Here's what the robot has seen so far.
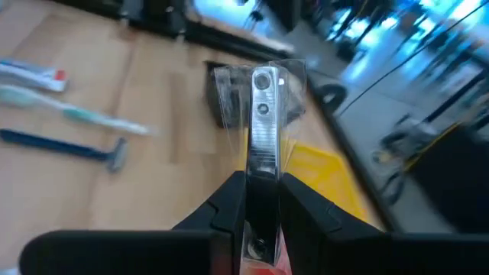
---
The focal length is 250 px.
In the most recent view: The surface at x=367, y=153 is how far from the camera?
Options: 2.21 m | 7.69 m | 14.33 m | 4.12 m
2.21 m
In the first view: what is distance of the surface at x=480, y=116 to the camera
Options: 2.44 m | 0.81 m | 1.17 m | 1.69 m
2.44 m
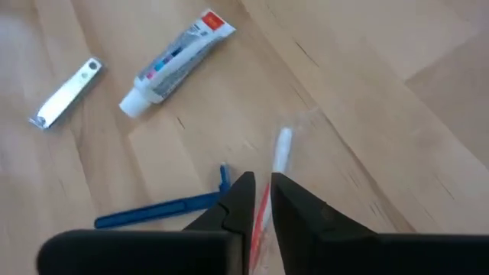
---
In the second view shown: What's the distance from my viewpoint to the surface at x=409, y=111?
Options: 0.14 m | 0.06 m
0.14 m
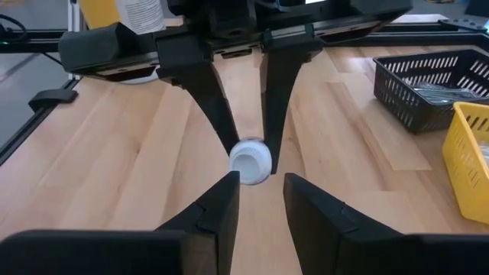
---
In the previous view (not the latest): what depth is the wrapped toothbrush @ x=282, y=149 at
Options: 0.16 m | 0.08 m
0.16 m
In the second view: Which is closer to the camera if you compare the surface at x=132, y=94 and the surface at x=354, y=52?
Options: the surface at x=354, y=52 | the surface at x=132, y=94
the surface at x=354, y=52
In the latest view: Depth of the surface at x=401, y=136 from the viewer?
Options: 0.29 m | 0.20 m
0.29 m
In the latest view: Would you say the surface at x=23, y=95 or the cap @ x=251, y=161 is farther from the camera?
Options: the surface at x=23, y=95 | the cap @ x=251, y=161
the surface at x=23, y=95
